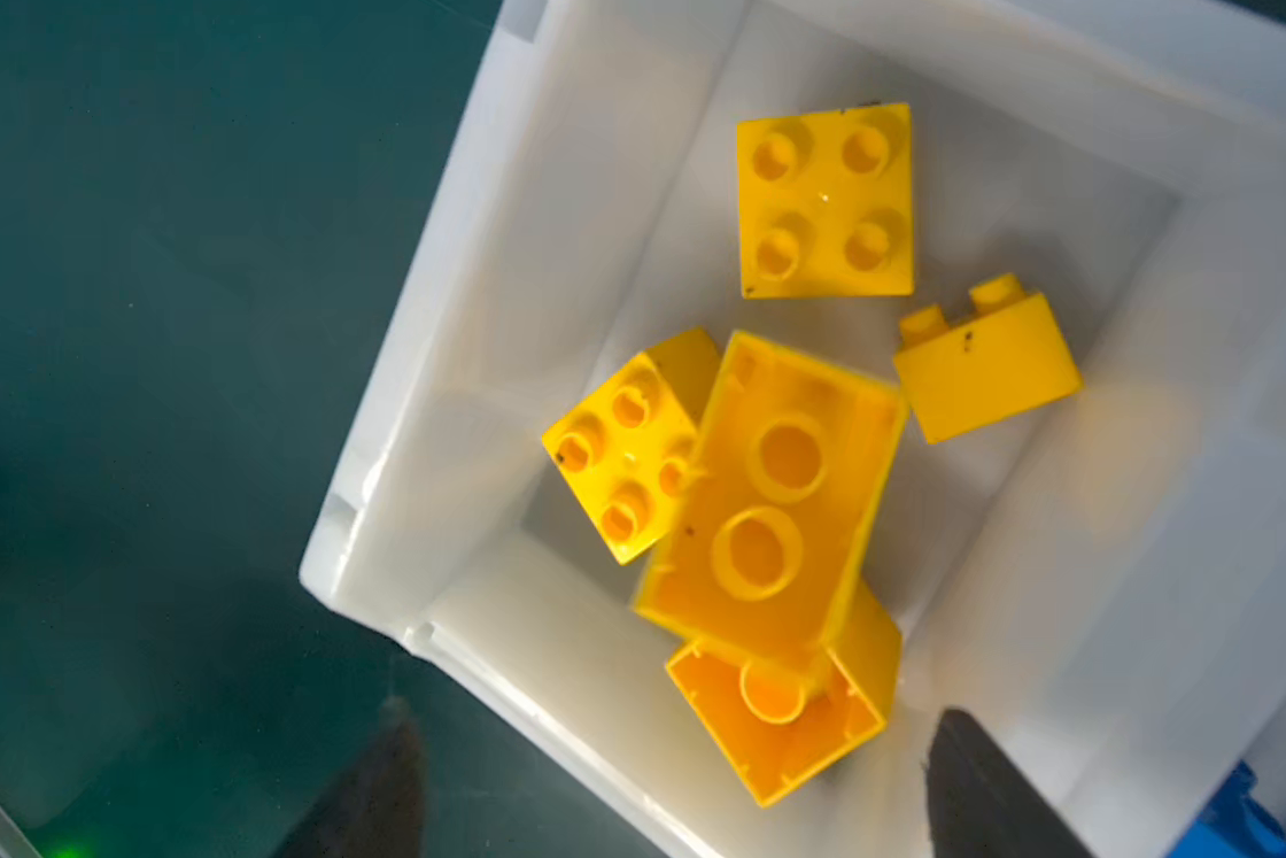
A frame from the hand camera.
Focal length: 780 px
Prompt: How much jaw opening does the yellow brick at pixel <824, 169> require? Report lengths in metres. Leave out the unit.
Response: 0.030

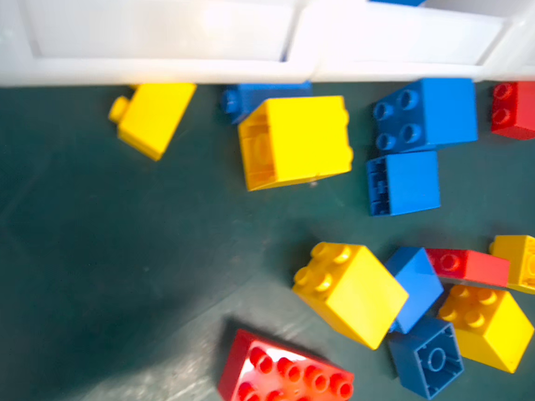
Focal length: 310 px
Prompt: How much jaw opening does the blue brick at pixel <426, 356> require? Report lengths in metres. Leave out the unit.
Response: 0.037

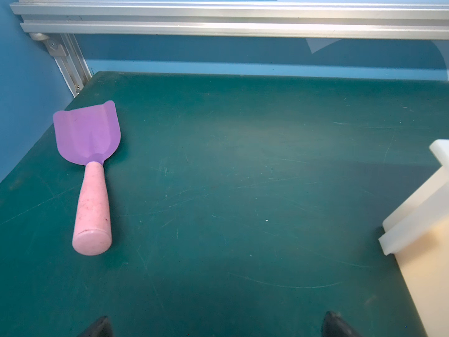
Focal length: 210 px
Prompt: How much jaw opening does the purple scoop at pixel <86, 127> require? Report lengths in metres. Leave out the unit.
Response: 0.065

